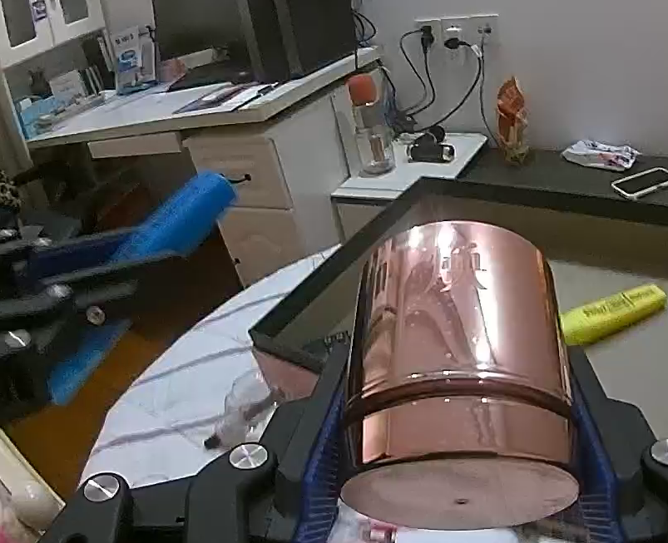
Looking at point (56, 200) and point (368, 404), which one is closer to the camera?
point (368, 404)

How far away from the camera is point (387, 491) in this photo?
88 millimetres

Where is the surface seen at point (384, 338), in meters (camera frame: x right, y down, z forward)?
(0.009, 0.012, 0.094)

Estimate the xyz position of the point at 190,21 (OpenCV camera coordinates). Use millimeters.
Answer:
(-512, -796, 1512)

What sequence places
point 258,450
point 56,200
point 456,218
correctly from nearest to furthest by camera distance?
point 258,450, point 456,218, point 56,200

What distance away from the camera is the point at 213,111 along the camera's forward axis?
3.722 feet

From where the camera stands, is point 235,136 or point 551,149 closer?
point 235,136

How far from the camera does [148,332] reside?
1.785 m

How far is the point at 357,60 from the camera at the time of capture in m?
1.314

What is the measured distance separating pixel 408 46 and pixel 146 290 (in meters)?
1.368

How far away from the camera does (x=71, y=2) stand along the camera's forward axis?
1883 millimetres

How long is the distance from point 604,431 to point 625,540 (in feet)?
0.073

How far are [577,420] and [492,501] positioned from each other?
23mm

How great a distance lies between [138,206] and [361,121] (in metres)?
1.570

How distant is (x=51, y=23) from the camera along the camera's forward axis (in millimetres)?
1832

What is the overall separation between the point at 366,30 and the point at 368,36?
18 millimetres

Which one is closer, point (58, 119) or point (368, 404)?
point (368, 404)

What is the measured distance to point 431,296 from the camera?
0.308ft

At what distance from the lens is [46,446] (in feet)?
4.628

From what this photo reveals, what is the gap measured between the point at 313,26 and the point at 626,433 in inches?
51.38

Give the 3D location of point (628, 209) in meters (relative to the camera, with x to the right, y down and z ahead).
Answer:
(0.225, -0.046, 0.346)

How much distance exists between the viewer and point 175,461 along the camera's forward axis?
0.329 meters

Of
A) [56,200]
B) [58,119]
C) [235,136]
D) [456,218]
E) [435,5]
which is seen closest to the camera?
[456,218]
